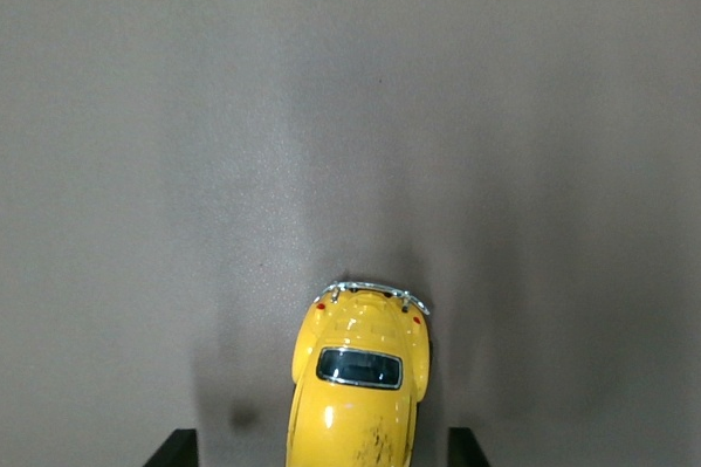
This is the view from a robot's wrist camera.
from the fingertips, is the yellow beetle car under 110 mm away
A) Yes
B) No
A

